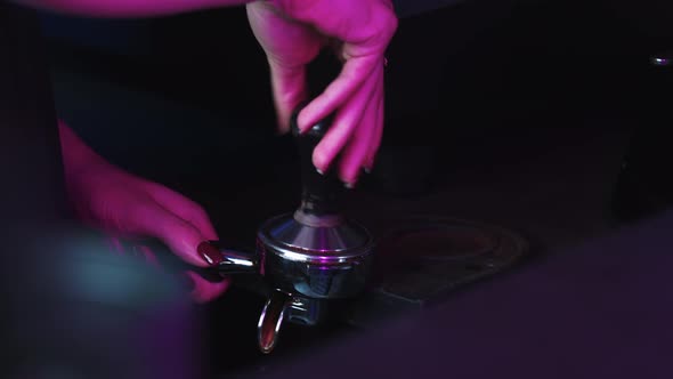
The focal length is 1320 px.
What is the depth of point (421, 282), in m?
0.871
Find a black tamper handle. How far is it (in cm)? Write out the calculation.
Pixel: (310, 177)
Edge pixels: (302, 104), (324, 215)
Span in pixels = √((324 − 302)² + (215 − 104)²) = 113 px
Real span ≈ 6.5 cm
Distance = focal length × real span / span in pixels = 1320 × 6.5 / 113 = 75.9 cm
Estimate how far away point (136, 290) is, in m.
0.711
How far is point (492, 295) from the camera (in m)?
0.642
